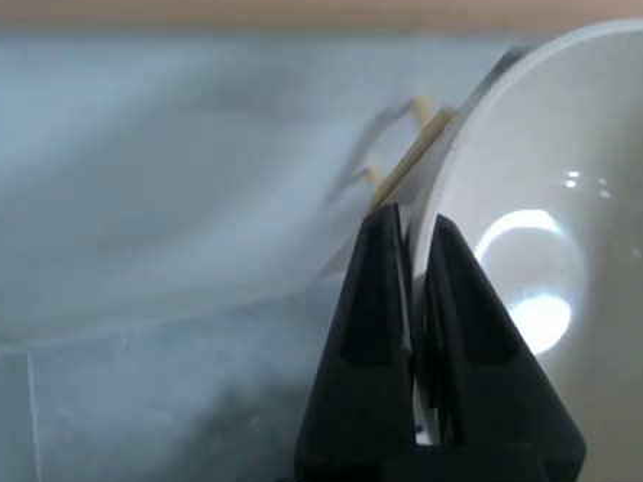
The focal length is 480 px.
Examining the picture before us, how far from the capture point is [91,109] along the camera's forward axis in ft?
0.650

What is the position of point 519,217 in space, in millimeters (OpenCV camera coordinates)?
(70, -8, 161)

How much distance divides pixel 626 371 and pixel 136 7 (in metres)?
0.202

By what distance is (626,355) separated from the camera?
15.5cm

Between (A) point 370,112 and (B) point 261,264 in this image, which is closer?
(A) point 370,112

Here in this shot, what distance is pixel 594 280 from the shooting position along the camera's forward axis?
0.163m

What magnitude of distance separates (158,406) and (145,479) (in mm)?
109

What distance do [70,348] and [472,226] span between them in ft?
2.573

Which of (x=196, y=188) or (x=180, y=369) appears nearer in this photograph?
(x=196, y=188)

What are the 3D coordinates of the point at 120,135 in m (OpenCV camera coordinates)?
(-0.088, -0.047, 0.220)

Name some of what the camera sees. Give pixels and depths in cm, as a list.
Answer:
- brass handle (409, 162): 31.3 cm

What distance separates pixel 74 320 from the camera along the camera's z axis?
1.881ft

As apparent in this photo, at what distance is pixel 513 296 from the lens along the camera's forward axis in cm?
16.2

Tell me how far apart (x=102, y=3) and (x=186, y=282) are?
0.401 metres

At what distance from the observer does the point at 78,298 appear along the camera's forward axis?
478 millimetres

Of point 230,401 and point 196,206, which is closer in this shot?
point 196,206

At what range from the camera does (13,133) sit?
20.2 centimetres

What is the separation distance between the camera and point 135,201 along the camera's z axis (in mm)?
294
